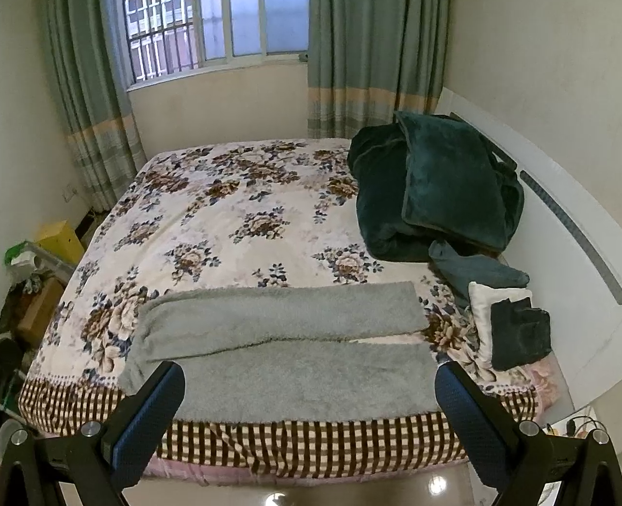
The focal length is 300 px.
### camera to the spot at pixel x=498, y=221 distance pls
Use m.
0.90 meters

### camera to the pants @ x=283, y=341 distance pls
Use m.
0.79 meters

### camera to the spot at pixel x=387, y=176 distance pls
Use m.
1.05 meters

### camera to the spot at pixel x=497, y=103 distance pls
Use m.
1.13 meters

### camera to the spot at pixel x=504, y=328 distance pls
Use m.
0.73 meters

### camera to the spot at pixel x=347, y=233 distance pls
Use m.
1.14 meters

